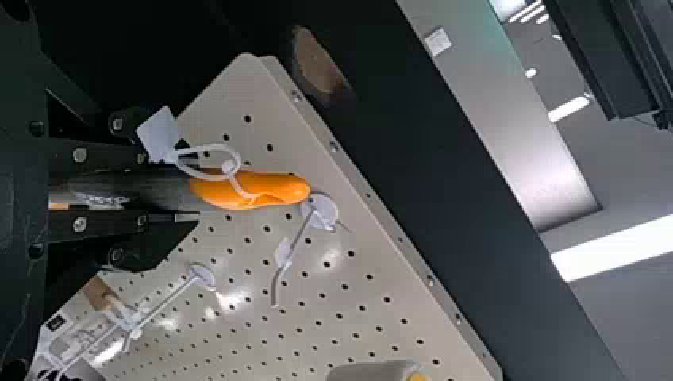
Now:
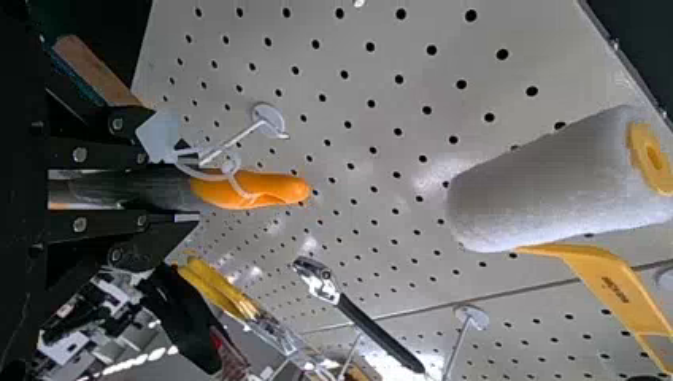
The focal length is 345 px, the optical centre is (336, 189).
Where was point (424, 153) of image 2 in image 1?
[319, 320]
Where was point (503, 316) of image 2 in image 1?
out of view
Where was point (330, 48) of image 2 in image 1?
[258, 245]
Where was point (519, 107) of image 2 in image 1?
[380, 306]
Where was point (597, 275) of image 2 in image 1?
out of view
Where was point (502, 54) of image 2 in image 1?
[369, 275]
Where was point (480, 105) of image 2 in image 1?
[356, 300]
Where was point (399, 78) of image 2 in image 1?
[305, 272]
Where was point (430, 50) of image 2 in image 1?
[326, 262]
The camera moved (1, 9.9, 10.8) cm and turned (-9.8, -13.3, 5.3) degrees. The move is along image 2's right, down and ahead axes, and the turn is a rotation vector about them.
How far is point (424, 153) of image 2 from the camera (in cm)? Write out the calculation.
In image 1: (319, 320)
Lens distortion: small
Corrected for the turn = (319, 320) rotated by (9.8, 13.3, -5.3) degrees = (408, 255)
Shift in y = 255 - 153 = 102 px
Pixels from centre = 255 - 189 = 66 px
Depth = (focal length × move down - pixels from centre × move ahead) / shift = (345 × 9.9 - 66 × 10.8) / 102 = (3415.5 - 712.8) / 102 = 2702.7 / 102 = 26.5 cm
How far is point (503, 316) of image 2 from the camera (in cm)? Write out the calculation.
In image 1: out of view, so can't triangulate
Estimated depth ≈ 33.9 cm
